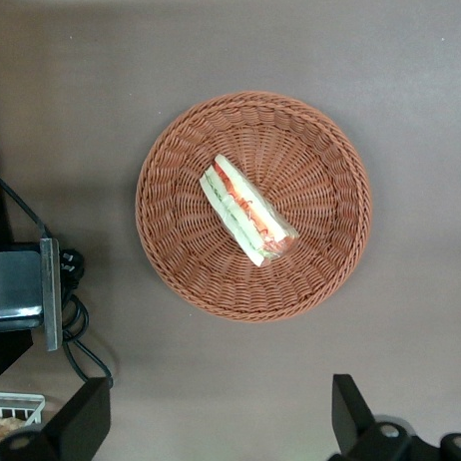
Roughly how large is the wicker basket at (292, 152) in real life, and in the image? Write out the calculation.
True size ~ 28.8 cm
Edge pixels: (137, 207), (370, 207)
Apparent size = 370 - 137 = 233 px
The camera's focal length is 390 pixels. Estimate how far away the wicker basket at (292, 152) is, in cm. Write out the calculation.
Depth = focal length * true size / apparent size = 390 * 28.8 / 233 = 48.2 cm
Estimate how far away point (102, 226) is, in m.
0.539
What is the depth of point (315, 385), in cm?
60.9
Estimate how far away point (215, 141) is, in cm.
49.8
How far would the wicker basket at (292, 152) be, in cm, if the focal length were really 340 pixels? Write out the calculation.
Depth = focal length * true size / apparent size = 340 * 28.8 / 233 = 42.0 cm
